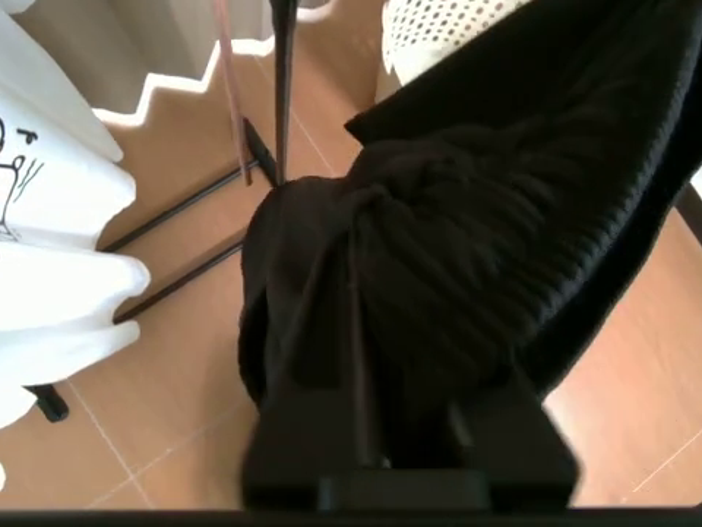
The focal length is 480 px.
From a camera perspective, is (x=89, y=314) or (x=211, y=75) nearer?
(x=89, y=314)

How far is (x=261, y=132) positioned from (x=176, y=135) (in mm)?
221

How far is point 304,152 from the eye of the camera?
130.1 cm

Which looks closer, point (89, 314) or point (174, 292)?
point (89, 314)

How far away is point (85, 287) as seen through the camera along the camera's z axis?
2.258ft

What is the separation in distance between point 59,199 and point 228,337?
641 millimetres

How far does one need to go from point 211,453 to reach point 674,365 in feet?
4.326

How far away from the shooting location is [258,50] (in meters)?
1.309

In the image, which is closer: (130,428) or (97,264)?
(97,264)

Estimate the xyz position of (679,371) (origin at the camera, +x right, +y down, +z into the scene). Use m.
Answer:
(0.955, 0.313, 1.389)

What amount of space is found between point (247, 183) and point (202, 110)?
0.772 ft

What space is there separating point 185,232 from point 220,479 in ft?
2.054

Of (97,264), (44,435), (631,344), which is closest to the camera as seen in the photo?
(97,264)

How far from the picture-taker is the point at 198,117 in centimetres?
126.3

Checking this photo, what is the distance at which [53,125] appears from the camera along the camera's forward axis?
0.583m

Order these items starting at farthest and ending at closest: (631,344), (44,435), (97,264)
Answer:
(631,344), (44,435), (97,264)

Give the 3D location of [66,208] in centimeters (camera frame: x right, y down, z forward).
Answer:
(-40.3, -7.8, 66.6)

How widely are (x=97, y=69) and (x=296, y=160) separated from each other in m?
0.507

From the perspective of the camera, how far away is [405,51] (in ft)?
4.257

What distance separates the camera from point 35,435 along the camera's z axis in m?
1.116

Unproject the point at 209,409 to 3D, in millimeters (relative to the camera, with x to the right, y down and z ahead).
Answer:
(-354, 364, 1188)

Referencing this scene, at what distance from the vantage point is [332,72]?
1342 mm

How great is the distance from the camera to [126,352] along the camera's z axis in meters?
1.171
